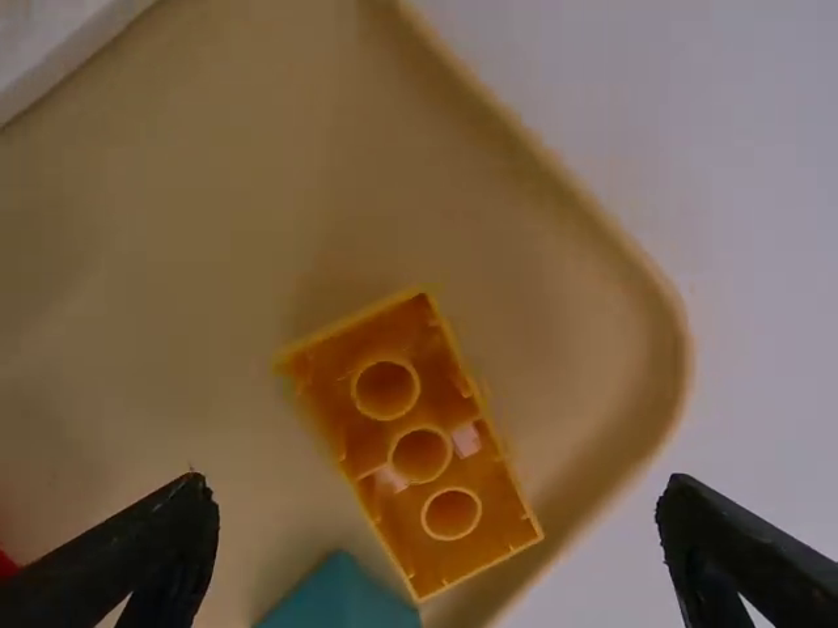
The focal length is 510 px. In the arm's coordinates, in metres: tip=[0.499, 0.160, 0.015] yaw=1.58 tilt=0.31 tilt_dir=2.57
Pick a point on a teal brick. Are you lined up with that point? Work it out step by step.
Teal brick: at (338, 602)
Spot straight below the gripper: (424, 476)
Error right in the picture ≈ -0.018 m
Error up in the picture ≈ -0.038 m
Picture right, in the arm's axes = (cos(yaw), sin(yaw)) = (cos(1.58), sin(1.58)) = (-0.009, 1.000)
Picture up, in the arm's axes = (-sin(yaw), cos(yaw)) = (-1.000, -0.009)
Move = error right × picture right + error up × picture up = -0.018 × (-0.009, 1.000) + (-0.038) × (-1.000, -0.009) = (0.038, -0.018) m
Target = tip + move = (0.499, 0.160) + (0.038, -0.018) = (0.537, 0.142) m
Distance to move = √(0.038² + (-0.018)²) = 0.042 m
Lined up (within 0.02 m)? 0.042 ≥ 0.02, so no
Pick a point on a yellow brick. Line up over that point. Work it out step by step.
Yellow brick: at (422, 455)
Spot straight below the gripper: (424, 476)
Error right in the picture ≈ 0.000 m
Error up in the picture ≈ 0.004 m
Picture right, in the arm's axes = (cos(yaw), sin(yaw)) = (cos(1.58), sin(1.58)) = (-0.009, 1.000)
Picture up, in the arm's axes = (-sin(yaw), cos(yaw)) = (-1.000, -0.009)
Move = error right × picture right + error up × picture up = 0.000 × (-0.009, 1.000) + 0.004 × (-1.000, -0.009) = (-0.004, 0.000) m
Target = tip + move = (0.499, 0.160) + (-0.004, 0.000) = (0.495, 0.160) m
Distance to move = √((-0.004)² + 0.000²) = 0.004 m
Lined up already (within 0.02 m)? 0.004 < 0.02, so yes
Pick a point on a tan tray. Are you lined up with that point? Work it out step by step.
Tan tray: at (635, 255)
Spot straight below the gripper: (424, 476)
Error right in the picture ≈ 0.054 m
Error up in the picture ≈ 0.043 m
Picture right, in the arm's axes = (cos(yaw), sin(yaw)) = (cos(1.58), sin(1.58)) = (-0.009, 1.000)
Picture up, in the arm's axes = (-sin(yaw), cos(yaw)) = (-1.000, -0.009)
Move = error right × picture right + error up × picture up = 0.054 × (-0.009, 1.000) + 0.043 × (-1.000, -0.009) = (-0.043, 0.054) m
Target = tip + move = (0.499, 0.160) + (-0.043, 0.054) = (0.456, 0.214) m
Distance to move = √((-0.043)² + 0.054²) = 0.069 m
Lined up (within 0.02 m)? 0.069 ≥ 0.02, so no
